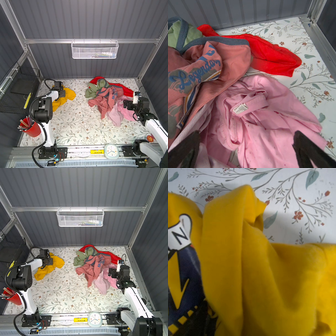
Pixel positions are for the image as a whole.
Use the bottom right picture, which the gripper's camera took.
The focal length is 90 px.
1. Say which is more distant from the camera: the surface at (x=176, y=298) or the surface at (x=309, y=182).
The surface at (x=309, y=182)
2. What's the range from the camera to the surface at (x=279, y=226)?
Around 14.7cm
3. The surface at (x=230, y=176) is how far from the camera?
Around 16.0cm
